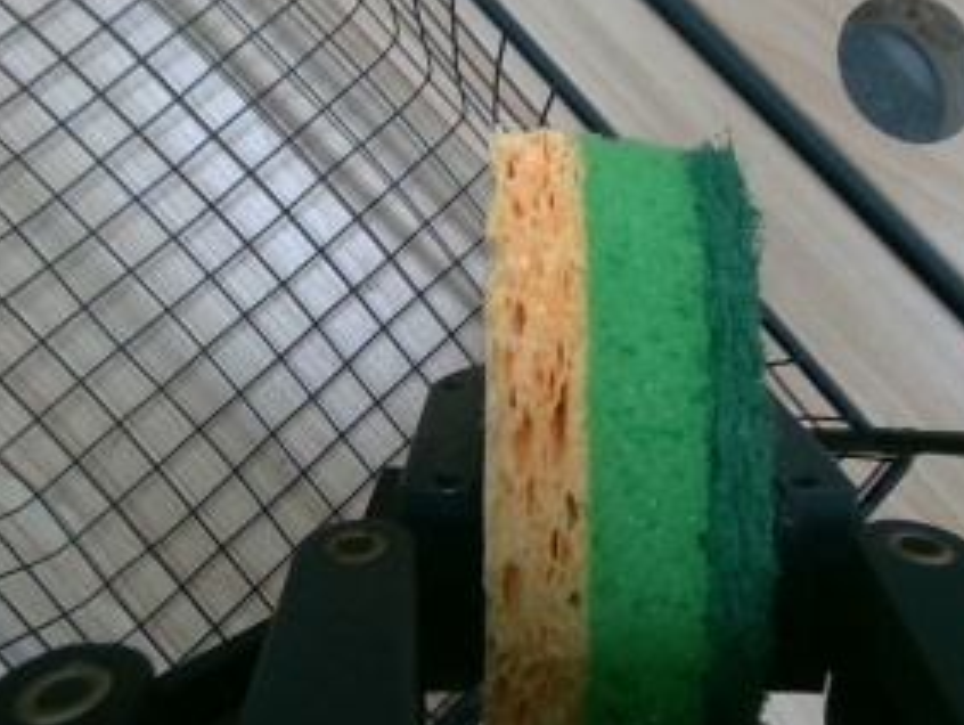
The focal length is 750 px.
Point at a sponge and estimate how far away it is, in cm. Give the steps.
Pixel: (630, 432)
Endpoints: (487, 458), (770, 458)
Span in the image = 770 − 487 = 283 px
Actual span ≈ 2.6 cm
Depth = focal length × actual span ÷ span in the image = 750 × 2.6 ÷ 283 = 6.9 cm
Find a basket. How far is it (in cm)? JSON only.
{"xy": [148, 182], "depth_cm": 18.5}
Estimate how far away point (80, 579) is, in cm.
17.1
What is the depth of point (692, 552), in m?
0.065
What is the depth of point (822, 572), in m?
0.076
